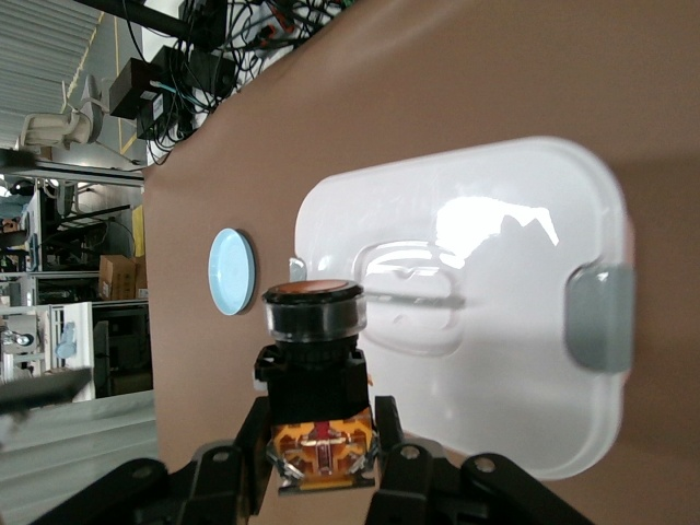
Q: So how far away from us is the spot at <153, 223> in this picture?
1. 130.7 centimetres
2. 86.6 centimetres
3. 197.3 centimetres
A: 1.
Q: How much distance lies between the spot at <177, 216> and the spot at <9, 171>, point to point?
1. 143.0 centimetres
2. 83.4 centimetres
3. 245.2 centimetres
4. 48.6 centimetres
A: 4.
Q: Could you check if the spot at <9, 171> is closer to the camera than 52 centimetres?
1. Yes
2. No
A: 2.
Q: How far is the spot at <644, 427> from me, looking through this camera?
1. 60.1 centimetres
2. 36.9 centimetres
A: 2.
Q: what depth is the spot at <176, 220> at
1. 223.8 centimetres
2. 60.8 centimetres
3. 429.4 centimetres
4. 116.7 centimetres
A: 4.
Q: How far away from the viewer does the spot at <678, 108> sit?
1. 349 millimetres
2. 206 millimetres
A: 1.
